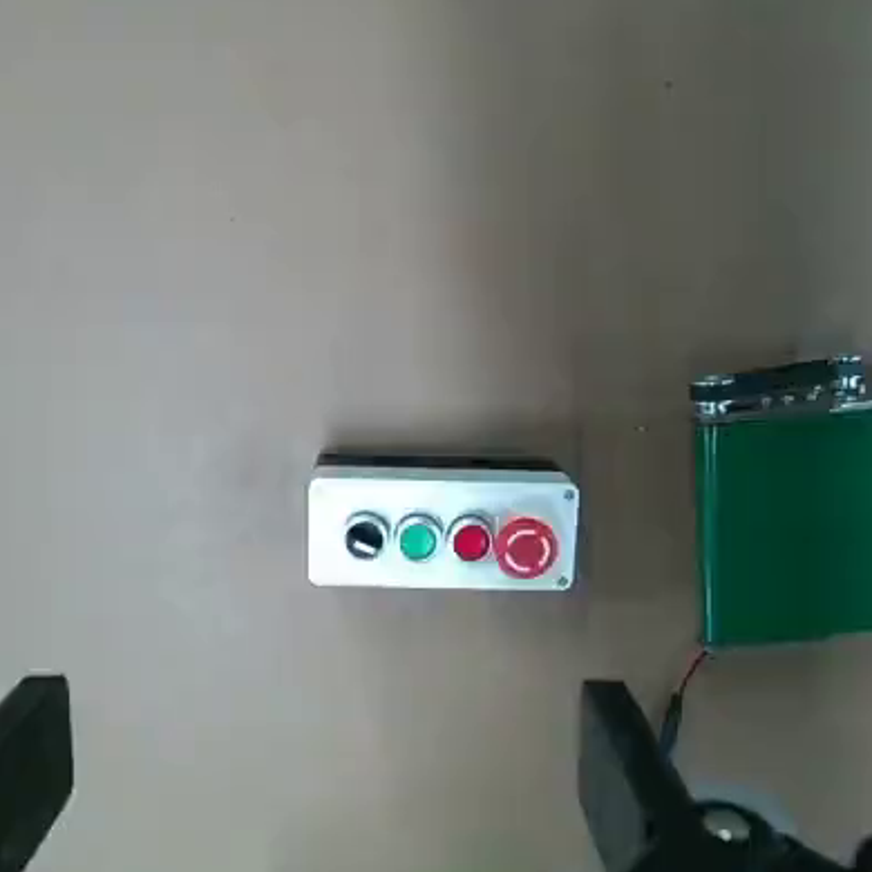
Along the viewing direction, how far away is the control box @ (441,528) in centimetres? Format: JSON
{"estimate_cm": 54.5}
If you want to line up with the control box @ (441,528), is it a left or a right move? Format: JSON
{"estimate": "right"}
